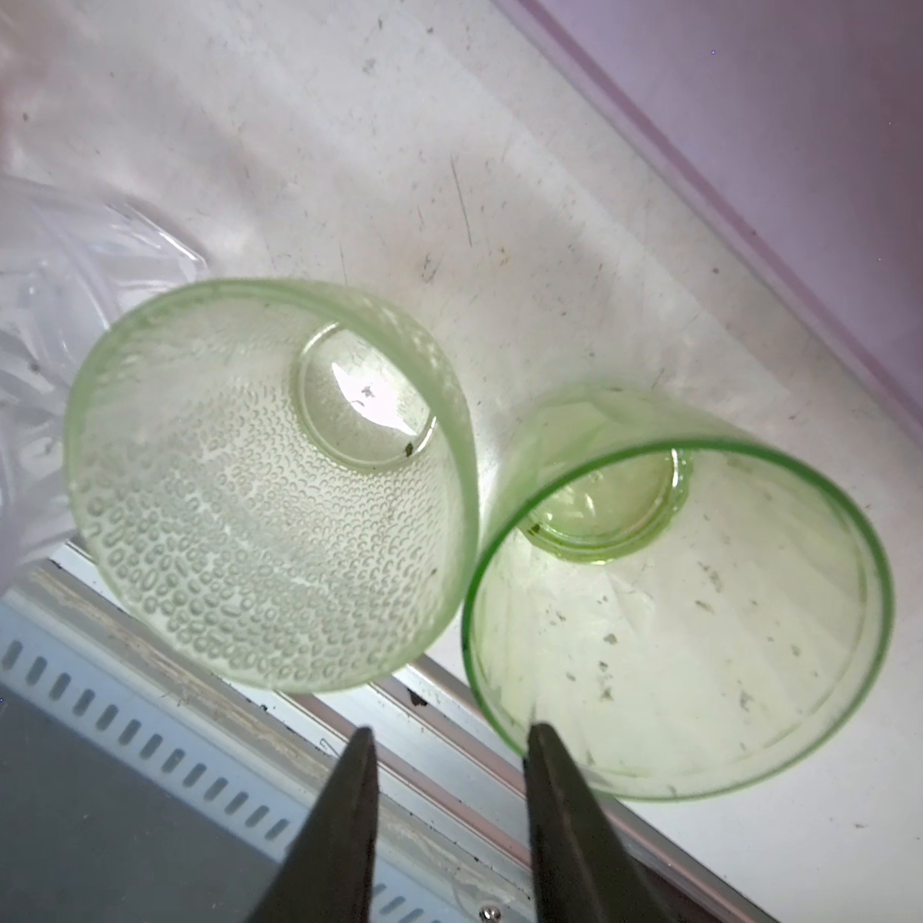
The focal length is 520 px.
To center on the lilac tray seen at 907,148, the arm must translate right.
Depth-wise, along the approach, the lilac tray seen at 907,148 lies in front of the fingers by 8 centimetres.
